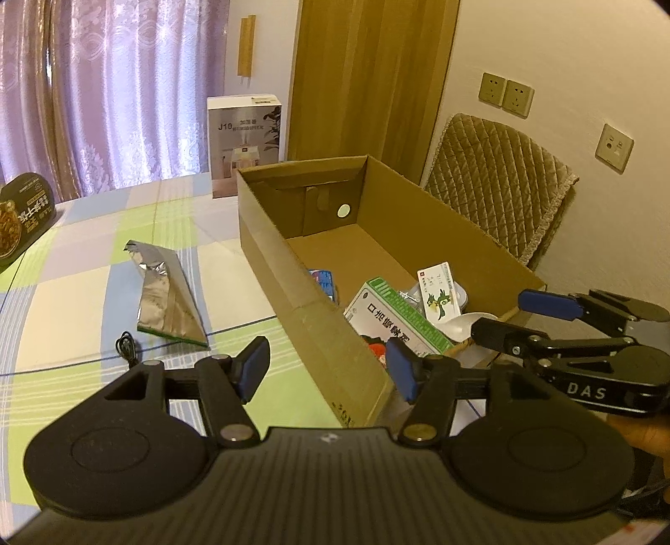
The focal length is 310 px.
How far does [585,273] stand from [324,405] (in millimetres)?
718

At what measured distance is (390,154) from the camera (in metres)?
0.90

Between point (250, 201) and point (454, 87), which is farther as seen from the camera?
point (454, 87)

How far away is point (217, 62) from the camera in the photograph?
1.13m

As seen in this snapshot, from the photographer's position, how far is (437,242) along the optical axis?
39.2cm

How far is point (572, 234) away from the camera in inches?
23.70

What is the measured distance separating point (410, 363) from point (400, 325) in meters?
0.17

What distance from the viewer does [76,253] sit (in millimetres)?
400

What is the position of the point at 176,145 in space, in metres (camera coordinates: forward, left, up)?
(1.282, 0.726, 0.578)

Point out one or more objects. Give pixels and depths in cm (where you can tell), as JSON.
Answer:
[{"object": "open cardboard box", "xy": [268, 243]}, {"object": "green-and-white medicine box", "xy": [398, 319], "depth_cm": 27.3}, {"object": "silver foil pouch", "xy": [168, 294], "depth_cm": 30.8}, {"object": "red packet", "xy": [377, 348]}, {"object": "blue packet", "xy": [323, 281]}, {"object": "white humidifier carton", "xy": [245, 143], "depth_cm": 52.4}]

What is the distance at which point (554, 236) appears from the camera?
0.65 meters

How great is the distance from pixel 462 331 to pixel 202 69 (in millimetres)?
1431

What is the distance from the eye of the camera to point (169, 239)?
461 mm

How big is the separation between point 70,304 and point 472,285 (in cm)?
53.7

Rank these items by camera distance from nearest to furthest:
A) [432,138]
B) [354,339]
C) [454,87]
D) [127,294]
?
1. [354,339]
2. [127,294]
3. [454,87]
4. [432,138]

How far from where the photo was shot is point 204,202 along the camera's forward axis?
558 millimetres

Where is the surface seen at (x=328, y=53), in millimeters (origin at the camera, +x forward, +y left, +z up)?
(610, 3, 501)

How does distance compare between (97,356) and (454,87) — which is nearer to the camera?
(97,356)
